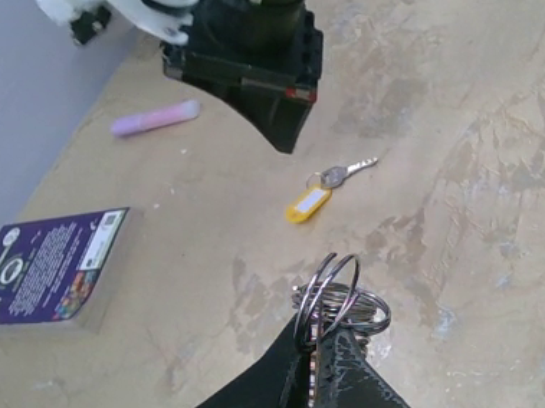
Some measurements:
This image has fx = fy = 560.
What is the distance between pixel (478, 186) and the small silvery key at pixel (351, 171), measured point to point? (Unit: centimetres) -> 11.6 centimetres.
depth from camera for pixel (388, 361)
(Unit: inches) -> 14.4 inches.
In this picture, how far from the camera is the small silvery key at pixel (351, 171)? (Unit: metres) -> 0.486 metres.
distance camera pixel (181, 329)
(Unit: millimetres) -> 477 millimetres.
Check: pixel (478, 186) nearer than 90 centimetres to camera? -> Yes.
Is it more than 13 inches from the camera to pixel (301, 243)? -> Yes.
